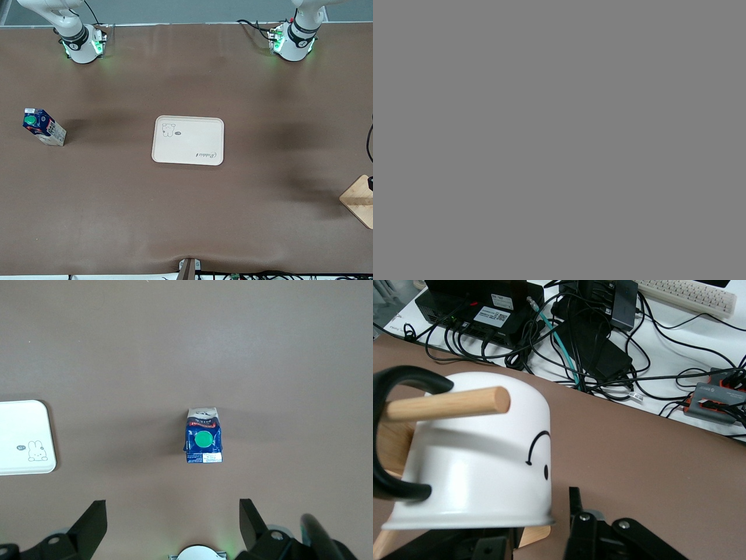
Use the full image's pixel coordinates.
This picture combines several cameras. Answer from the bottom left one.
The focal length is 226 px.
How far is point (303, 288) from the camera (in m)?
0.561
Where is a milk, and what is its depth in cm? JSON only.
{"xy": [203, 442], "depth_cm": 43.8}
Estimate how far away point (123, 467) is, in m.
0.675
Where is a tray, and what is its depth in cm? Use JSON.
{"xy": [23, 437], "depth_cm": 66.2}
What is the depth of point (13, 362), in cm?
62.2
